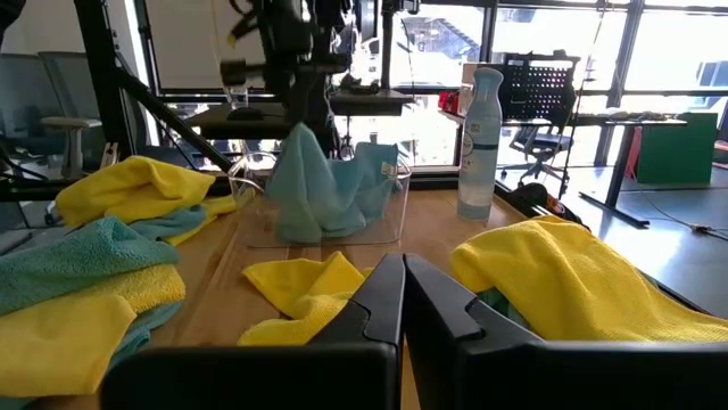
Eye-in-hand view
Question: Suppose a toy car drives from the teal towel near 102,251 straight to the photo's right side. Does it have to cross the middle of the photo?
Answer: Yes

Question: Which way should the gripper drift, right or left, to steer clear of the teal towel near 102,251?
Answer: Right

